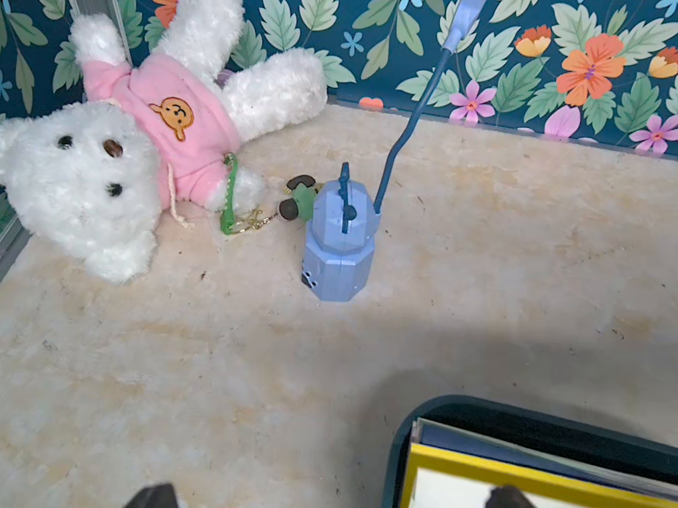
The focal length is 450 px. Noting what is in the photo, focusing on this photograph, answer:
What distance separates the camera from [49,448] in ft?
1.036

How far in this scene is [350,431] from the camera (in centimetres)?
34.1

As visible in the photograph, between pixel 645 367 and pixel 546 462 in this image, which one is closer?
pixel 546 462

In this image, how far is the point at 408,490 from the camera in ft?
0.757

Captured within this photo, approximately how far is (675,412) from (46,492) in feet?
1.579

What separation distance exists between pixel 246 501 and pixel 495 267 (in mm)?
298

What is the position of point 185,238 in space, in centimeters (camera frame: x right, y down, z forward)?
(-14.8, -1.3, 43.4)

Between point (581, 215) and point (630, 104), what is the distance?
0.583ft

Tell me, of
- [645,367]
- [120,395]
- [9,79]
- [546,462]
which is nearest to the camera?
[546,462]

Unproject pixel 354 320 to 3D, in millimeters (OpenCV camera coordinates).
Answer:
(13, 55, 397)

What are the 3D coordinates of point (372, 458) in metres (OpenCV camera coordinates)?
(0.024, 0.140, 0.330)

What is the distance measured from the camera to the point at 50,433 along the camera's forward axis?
0.322m

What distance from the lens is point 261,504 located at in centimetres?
30.6

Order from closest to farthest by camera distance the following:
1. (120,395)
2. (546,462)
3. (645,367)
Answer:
(546,462)
(120,395)
(645,367)

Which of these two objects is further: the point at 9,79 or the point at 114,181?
the point at 9,79

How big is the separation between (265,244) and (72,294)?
17.0 centimetres

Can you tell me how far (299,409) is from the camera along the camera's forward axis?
34.6cm

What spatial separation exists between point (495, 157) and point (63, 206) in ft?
1.520

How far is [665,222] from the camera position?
51.2cm

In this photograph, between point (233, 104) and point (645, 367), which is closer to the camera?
point (645, 367)

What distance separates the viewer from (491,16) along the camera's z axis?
1.699ft

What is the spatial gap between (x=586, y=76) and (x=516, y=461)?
1.595ft

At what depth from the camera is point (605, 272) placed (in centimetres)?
45.9
